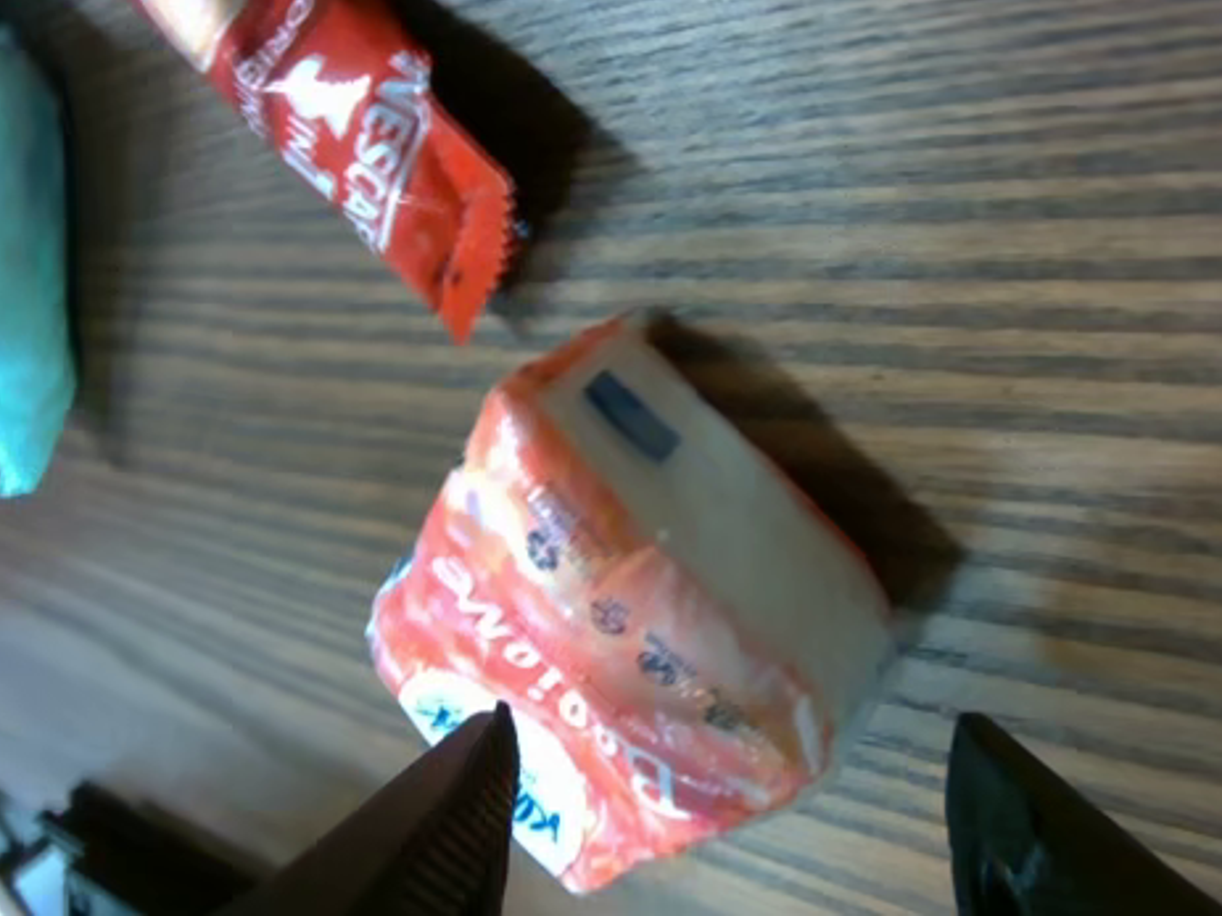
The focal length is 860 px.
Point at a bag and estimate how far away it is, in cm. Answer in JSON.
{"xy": [629, 595], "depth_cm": 8.7}
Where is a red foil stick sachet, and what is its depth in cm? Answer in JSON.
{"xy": [283, 30], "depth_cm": 10.1}
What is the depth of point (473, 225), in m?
0.104
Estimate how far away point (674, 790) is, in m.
0.093
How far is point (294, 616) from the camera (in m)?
0.195
